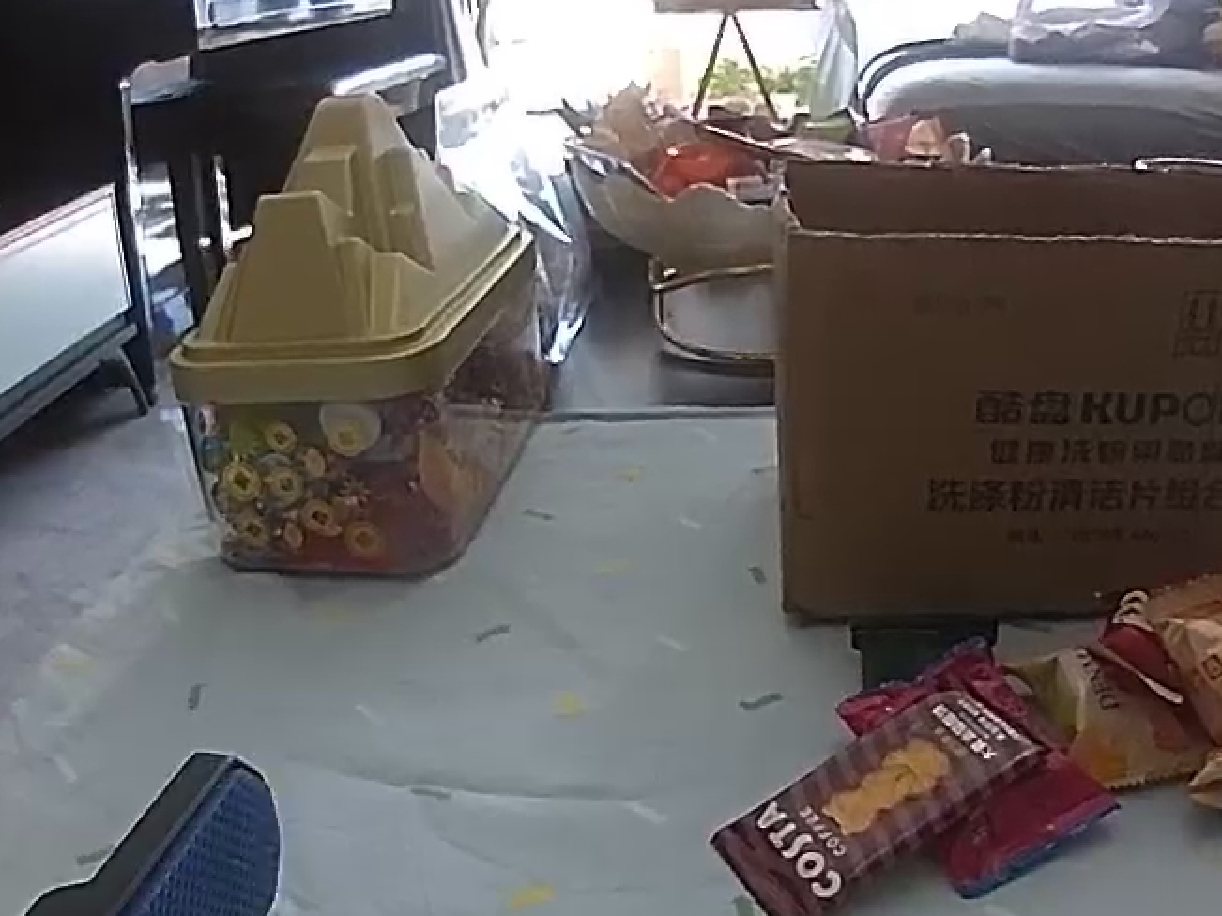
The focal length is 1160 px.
The length of the maroon Costa Coffee biscuit packet at (937, 755) is about 3.5 inches.
The maroon Costa Coffee biscuit packet at (937, 755) has a depth from the camera of 12.6 inches.
The cardboard box lies at roughly 15.4 inches from the camera.
